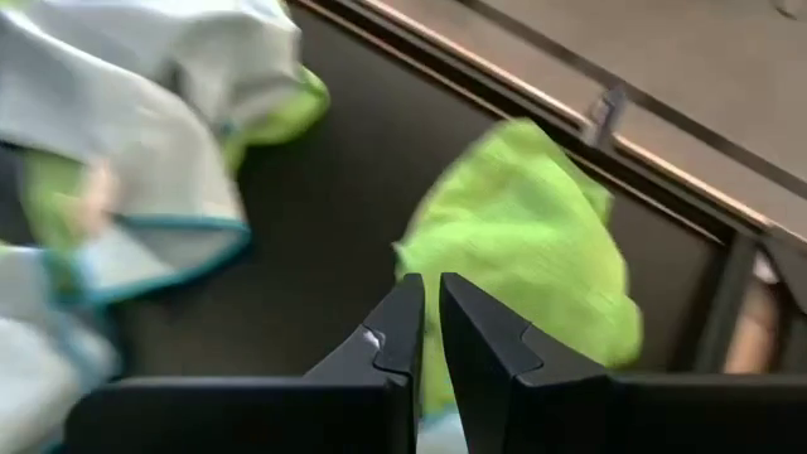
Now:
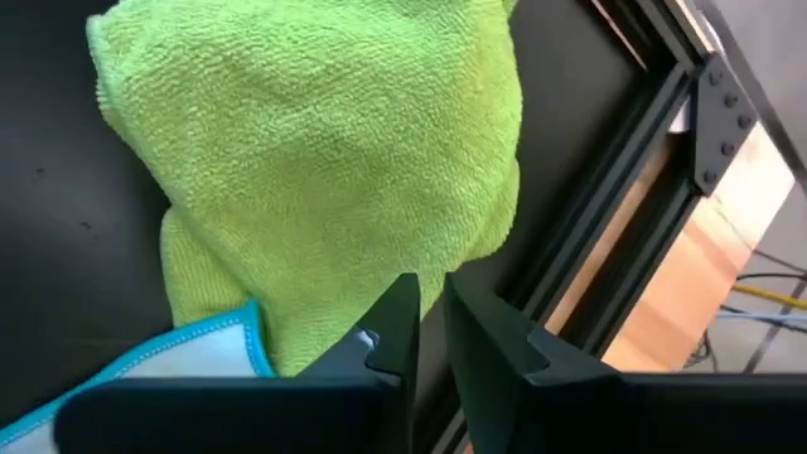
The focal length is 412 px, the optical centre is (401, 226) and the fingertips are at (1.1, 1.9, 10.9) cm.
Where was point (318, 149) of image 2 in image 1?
[516, 289]
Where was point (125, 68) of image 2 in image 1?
[419, 261]
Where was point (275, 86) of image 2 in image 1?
[490, 261]
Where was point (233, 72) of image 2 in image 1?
[470, 257]
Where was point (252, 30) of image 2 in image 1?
[477, 239]
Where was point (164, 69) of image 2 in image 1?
[437, 260]
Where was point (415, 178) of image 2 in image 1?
[568, 299]
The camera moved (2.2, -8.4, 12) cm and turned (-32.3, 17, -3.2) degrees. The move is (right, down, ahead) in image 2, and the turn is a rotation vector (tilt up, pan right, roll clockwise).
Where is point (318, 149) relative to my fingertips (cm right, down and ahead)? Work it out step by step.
In image 1: (516, 289)
Lens distortion: small
Without the rotation = (516, 289) rotated by (32.3, -17, 3.2) degrees = (395, 50)
Disparity in y = 50 - 149 = -99 px
Pixels from centre = 50 - 226 = -176 px
Depth = (focal length · move down - pixels from centre · move ahead) / disparity = (412 · (-8.4) - (-176) · 12) / (-99) = (-3460.8 - (-2112)) / (-99) = -1348.8 / (-99) = 13.6 cm
Right of the camera = (x - centre x) · depth / focal length = (318 - 401) · 13.6 / 412 = -2.7 cm
Down from the camera = (y - centre y) · depth / focal length = (149 - 226) · 13.6 / 412 = -2.5 cm
Offset = (right, down, depth) - fingertips = (-2.7, -2.5, 13.6) - (1.1, 1.9, 10.9) = (-3.8, -4.4, 2.7) cm
Would closing now pinch that exact spot? no
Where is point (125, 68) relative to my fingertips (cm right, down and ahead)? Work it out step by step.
In image 1: (419, 261)
Lens distortion: small
Without the rotation = (419, 261) rotated by (32.3, -17, 3.2) degrees = (290, 4)
Disparity in x = 290 - 125 = 165 px
Pixels from centre = 290 - 401 = -111 px
Depth = (focal length · move right - pixels from centre · move ahead) / disparity = (412 · 2.2 - (-111) · 12) / 165 = (906.4 - (-1332)) / 165 = 2238.4 / 165 = 13.6 cm
Right of the camera ≈ -9.3 cm
Down from the camera ≈ -5.3 cm
Offset = (right, down, depth) - fingertips = (-9.3, -5.3, 13.6) - (1.1, 1.9, 10.9) = (-10.4, -7.2, 2.7) cm
Would closing now pinch that exact spot? no
